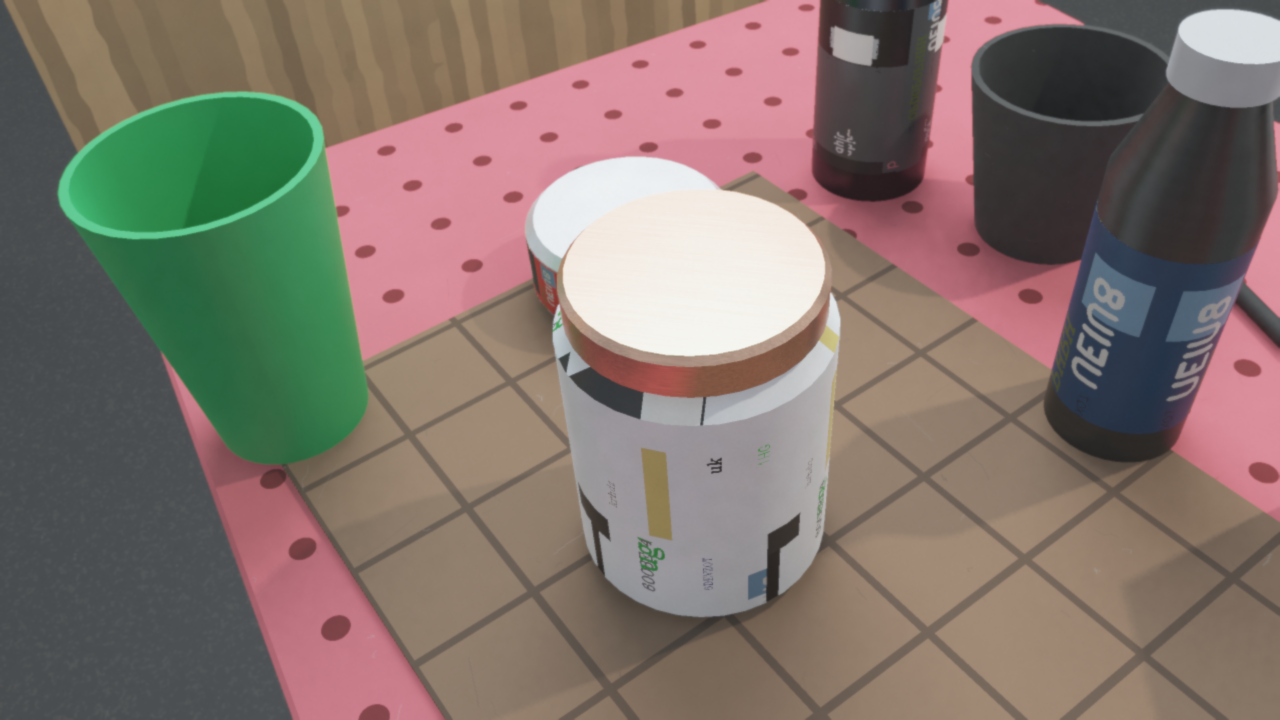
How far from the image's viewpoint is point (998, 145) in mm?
435

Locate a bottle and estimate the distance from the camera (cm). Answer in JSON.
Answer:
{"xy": [1170, 243], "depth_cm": 32.1}

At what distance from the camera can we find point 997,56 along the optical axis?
0.459m

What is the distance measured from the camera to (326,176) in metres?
0.357

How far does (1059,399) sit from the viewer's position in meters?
0.388

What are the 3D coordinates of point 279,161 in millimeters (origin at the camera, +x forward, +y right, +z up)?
(390, -127, 70)

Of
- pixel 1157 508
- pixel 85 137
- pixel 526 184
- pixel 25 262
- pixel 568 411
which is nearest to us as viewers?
pixel 568 411

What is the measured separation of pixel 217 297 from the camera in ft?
1.121

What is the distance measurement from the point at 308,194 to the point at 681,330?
138mm

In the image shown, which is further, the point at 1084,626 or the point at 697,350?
the point at 1084,626

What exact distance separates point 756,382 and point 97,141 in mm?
236

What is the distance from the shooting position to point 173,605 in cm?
121.3

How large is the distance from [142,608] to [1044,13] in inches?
42.55

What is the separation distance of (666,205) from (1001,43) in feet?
0.711

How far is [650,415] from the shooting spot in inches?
11.22

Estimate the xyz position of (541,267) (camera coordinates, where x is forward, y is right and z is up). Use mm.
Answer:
(439, -39, 37)

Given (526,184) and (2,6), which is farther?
(2,6)

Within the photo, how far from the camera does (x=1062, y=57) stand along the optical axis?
18.36 inches
